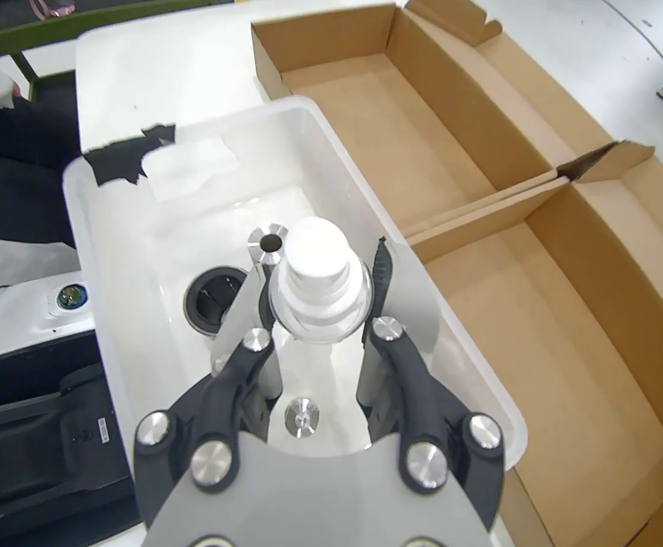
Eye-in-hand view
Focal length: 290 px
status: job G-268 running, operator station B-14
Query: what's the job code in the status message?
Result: the job code is G-268.
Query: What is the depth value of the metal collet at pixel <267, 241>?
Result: 23.7 centimeters
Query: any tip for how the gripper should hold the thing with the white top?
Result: grip gently, keep it upright
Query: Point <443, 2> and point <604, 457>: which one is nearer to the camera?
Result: point <604, 457>
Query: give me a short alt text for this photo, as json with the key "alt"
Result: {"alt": "a robot gripper holding a white-capped object above a white plastic bin, next to cardboard boxes"}
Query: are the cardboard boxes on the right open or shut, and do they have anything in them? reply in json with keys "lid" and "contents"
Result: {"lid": "open", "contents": "empty"}
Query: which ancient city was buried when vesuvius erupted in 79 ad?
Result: pompeii
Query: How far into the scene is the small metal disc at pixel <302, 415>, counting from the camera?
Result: 23.8 centimeters
